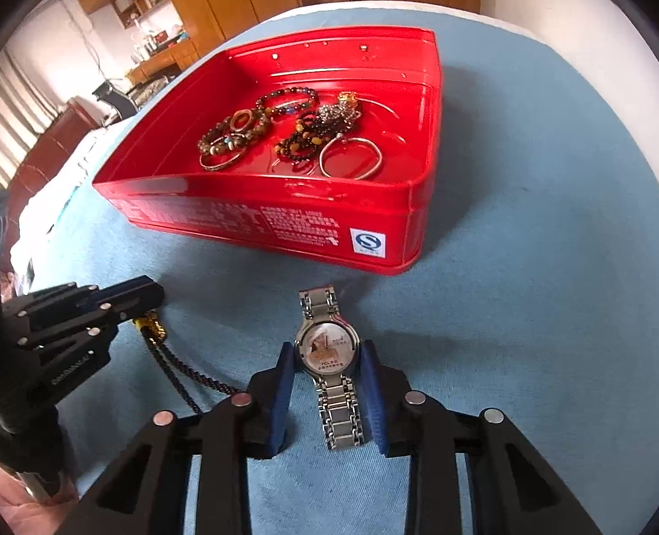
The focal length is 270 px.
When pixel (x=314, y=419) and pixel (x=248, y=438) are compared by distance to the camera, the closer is pixel (x=248, y=438).
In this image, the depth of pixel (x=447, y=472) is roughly 4.5 cm.
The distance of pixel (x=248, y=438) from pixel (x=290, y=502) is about 7.1 cm.
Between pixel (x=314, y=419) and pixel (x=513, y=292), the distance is 12.2 cm.
